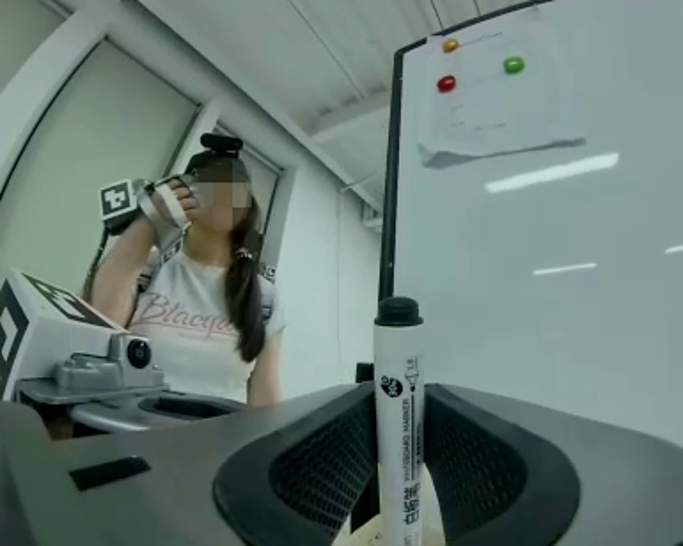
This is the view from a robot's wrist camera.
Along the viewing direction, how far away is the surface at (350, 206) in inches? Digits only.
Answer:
91.8
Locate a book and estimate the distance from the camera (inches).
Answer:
no book in view
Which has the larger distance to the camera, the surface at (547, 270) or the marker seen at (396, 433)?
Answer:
surface at (547, 270)
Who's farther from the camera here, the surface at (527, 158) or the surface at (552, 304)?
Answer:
surface at (527, 158)
